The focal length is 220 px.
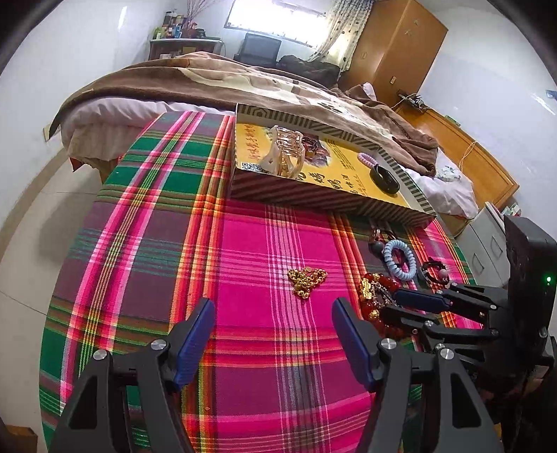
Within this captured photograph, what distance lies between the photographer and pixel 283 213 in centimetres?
22.1

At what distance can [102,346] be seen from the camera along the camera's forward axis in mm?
86

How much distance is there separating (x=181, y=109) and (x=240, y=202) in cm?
40.7

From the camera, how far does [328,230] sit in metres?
0.23

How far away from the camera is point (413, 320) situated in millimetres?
141

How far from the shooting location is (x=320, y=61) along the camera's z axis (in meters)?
1.99

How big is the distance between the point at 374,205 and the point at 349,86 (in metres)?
2.44

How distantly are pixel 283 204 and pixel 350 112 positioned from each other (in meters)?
1.17

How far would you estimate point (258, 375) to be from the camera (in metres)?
0.11

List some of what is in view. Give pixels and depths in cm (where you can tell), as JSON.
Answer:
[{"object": "red bracelet", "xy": [380, 283]}, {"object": "brown blanket", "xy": [207, 82], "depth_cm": 62.6}, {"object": "gold chain", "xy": [307, 281]}]

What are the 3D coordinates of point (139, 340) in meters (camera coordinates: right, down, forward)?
(-0.086, 0.069, 0.099)

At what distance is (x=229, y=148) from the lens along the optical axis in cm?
28.1

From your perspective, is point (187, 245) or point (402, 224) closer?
point (187, 245)

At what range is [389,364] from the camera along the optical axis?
58 mm

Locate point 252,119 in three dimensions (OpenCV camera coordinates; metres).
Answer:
(-0.047, -0.196, 0.360)

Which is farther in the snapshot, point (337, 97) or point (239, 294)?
point (337, 97)

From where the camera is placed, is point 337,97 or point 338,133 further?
point 337,97

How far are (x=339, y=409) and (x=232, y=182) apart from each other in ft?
0.69
